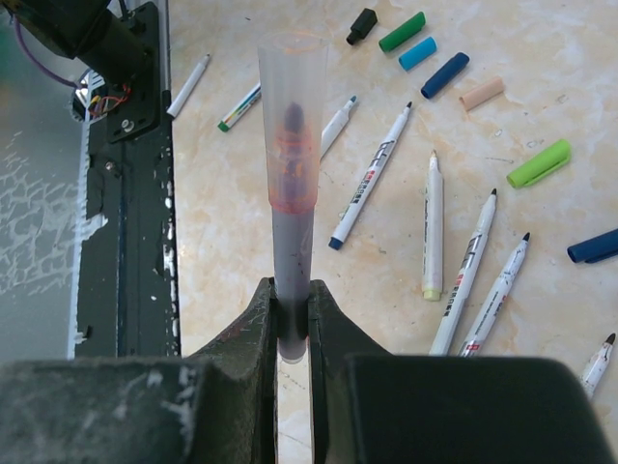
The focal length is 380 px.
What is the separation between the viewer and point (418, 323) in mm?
259

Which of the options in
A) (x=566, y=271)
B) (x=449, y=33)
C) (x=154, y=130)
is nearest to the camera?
(x=566, y=271)

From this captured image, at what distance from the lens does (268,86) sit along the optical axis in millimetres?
78

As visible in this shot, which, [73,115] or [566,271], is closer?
[566,271]

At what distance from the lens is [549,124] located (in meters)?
0.265

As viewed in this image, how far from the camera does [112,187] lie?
1.346ft

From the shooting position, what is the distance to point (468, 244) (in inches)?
10.31

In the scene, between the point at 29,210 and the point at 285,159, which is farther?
the point at 29,210

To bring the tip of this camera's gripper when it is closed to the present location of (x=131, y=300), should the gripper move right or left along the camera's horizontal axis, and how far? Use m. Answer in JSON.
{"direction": "left", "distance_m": 0.164}

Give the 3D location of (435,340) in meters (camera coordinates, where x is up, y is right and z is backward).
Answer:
(-0.069, 0.083, -0.247)

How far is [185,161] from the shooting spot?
1.276 ft

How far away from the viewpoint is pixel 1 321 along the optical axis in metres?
0.412

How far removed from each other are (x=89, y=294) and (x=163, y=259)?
0.090m

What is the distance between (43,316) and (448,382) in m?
0.466

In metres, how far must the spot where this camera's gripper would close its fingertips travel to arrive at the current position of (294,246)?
0.046

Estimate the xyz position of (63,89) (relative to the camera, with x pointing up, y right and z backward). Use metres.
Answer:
(0.199, -0.336, -0.512)

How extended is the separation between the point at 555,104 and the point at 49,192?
522 millimetres

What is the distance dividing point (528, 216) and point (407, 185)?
8.5cm

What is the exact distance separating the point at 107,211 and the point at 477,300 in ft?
1.202

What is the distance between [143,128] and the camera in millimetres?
414

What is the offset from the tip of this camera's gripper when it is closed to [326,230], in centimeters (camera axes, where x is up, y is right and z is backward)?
(2.4, 1.8, -15.7)

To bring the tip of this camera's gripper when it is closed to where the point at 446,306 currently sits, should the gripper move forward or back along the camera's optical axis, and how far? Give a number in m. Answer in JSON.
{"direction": "forward", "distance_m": 0.107}

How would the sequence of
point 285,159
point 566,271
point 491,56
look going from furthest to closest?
point 491,56, point 566,271, point 285,159

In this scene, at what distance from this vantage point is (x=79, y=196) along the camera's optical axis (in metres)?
0.427

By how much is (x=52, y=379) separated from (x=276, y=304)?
0.090m

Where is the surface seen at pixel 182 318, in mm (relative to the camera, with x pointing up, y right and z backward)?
(-74, -112, -333)

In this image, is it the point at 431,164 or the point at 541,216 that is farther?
the point at 431,164
